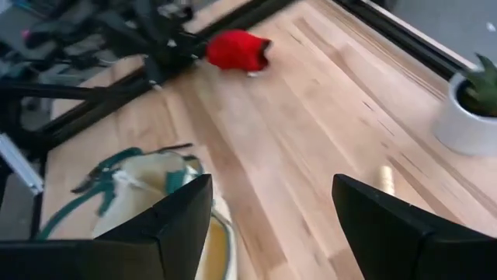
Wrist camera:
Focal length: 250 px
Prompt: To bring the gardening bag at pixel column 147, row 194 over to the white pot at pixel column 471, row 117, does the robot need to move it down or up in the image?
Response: Up

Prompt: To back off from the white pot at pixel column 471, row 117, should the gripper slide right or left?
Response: Left

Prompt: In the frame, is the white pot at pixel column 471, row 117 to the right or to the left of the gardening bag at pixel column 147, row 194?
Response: Right

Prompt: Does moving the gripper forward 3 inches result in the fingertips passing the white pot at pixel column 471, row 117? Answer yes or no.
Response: No

